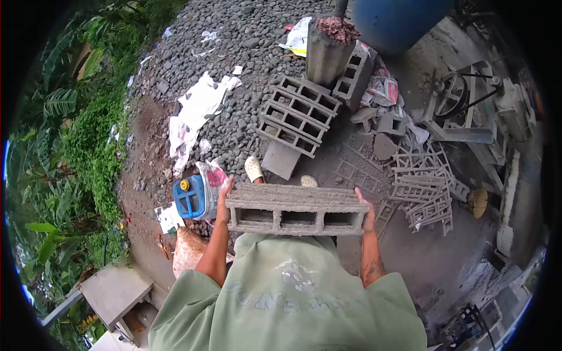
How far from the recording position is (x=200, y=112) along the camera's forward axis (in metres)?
1.317

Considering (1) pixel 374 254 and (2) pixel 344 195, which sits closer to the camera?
(1) pixel 374 254

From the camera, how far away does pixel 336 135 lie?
112.6cm

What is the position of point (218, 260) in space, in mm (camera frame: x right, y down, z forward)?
(-155, 189, 409)

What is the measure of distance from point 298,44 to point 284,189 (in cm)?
123.2

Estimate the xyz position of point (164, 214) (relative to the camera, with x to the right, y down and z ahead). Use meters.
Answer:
(-1.234, 0.304, 1.616)

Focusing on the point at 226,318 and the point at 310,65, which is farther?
the point at 310,65

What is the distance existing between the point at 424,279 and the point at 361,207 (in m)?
1.783

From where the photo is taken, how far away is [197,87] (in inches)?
51.76

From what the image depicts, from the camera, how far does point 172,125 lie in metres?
1.385

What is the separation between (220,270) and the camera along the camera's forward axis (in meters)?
0.399

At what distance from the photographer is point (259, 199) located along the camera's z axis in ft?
1.513

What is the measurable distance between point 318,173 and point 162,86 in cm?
185.6

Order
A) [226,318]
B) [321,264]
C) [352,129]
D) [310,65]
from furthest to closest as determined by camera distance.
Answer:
1. [352,129]
2. [310,65]
3. [321,264]
4. [226,318]

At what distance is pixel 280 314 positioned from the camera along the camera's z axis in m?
0.190

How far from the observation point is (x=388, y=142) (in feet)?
3.271

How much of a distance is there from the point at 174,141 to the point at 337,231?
153.1 cm

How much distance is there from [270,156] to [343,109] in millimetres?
561

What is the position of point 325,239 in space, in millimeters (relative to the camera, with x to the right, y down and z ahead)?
(156, 185, 588)

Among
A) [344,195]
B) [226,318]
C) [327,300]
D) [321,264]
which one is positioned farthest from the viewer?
[344,195]

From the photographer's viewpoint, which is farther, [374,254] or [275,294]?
[374,254]

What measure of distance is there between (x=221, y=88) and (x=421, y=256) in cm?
232.9

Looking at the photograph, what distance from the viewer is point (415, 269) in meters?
1.287
